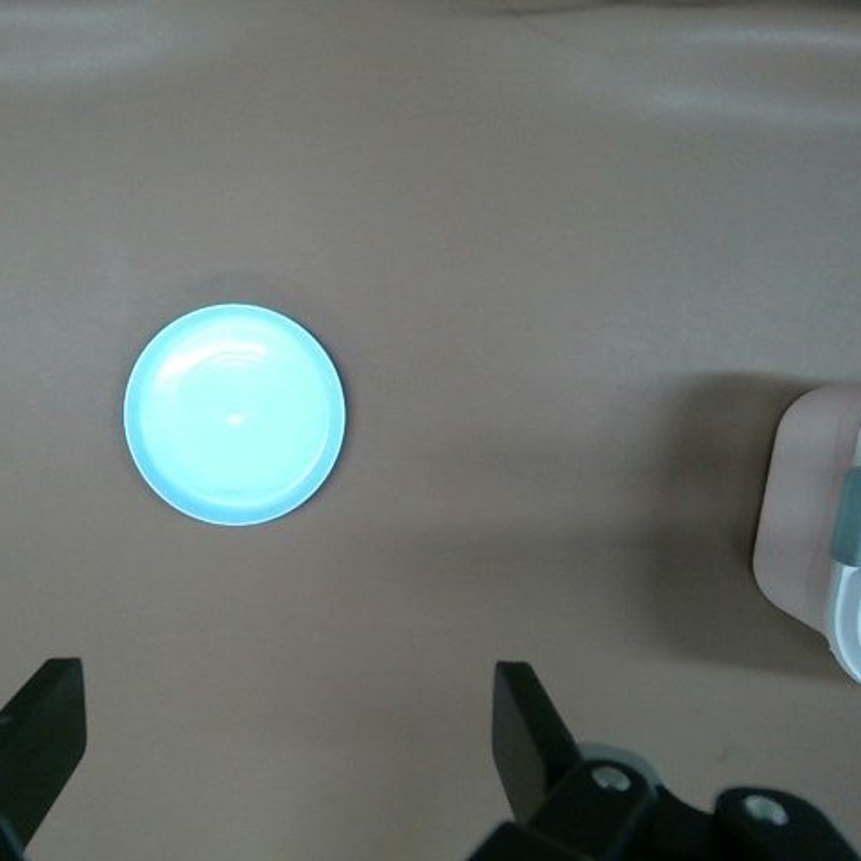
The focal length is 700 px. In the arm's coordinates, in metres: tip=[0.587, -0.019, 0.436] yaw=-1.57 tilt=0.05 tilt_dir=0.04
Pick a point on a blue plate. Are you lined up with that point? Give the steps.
Blue plate: at (232, 404)
Where the gripper would land: (323, 493)
Gap right in the picture ≈ -0.075 m
Gap up in the picture ≈ 0.078 m
Picture right, in the arm's axes = (cos(yaw), sin(yaw)) = (cos(-1.57), sin(-1.57)) = (0.001, -1.000)
Picture up, in the arm's axes = (-sin(yaw), cos(yaw)) = (1.000, 0.001)
Move = gap right * picture right + gap up * picture up = -0.075 * (0.001, -1.000) + 0.078 * (1.000, 0.001) = (0.078, 0.075) m
Goal = tip + move = (0.587, -0.019) + (0.078, 0.075) = (0.665, 0.056) m
Length of the move = sqrt(0.078^2 + 0.075^2) = 0.108 m
Lined up (within 0.02 m)? 0.108 >= 0.02, so no
